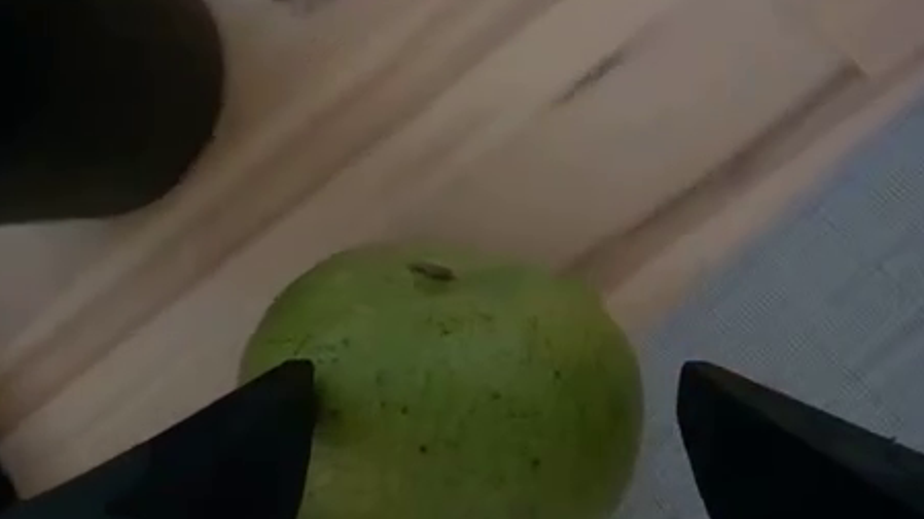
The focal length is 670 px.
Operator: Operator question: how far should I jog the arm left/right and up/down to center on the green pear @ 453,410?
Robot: left by 1 centimetre, then down by 0 centimetres
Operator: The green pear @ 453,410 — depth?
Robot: 11 centimetres
